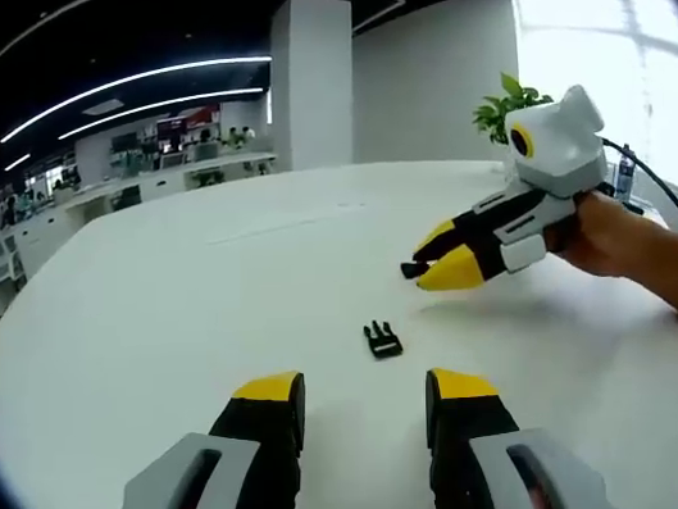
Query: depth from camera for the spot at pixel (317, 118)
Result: around 245 centimeters
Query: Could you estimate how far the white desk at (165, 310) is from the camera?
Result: around 20 centimeters
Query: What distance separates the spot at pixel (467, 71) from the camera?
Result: around 205 centimeters
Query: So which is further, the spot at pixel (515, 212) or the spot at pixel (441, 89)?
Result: the spot at pixel (441, 89)
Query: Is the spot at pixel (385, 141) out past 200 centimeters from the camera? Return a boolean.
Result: true
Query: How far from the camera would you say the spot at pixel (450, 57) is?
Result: around 214 centimeters
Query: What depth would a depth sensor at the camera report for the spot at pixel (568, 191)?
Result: around 13 centimeters
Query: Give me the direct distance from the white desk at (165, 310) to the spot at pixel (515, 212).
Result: around 31 centimeters
